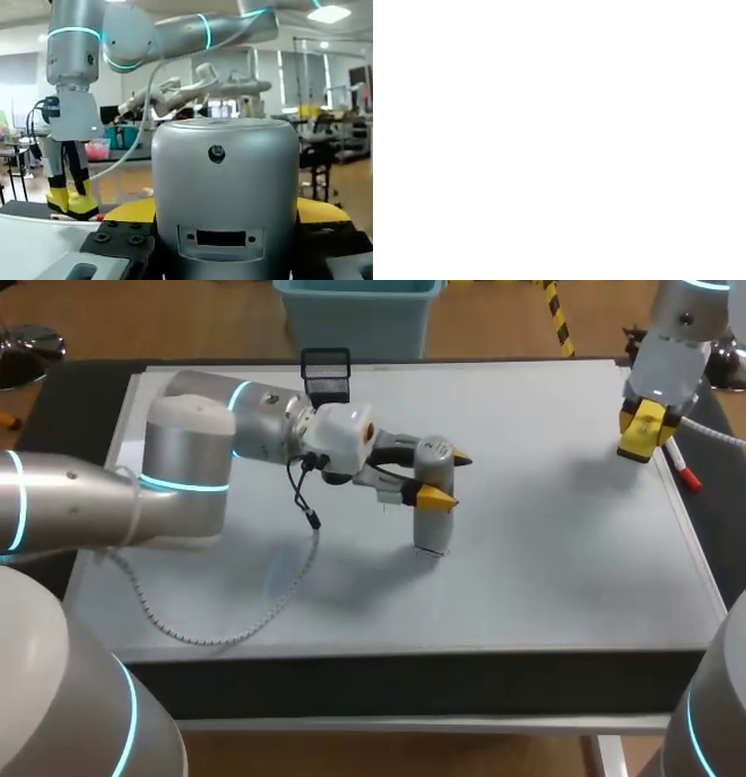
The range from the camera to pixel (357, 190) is 2.14m.
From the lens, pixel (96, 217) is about 0.49m away.
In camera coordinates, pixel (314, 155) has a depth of 2.10m.
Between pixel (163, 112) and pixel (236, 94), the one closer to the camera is pixel (163, 112).
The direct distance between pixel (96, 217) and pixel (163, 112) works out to 1.12m.
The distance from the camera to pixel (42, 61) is 3.96m.
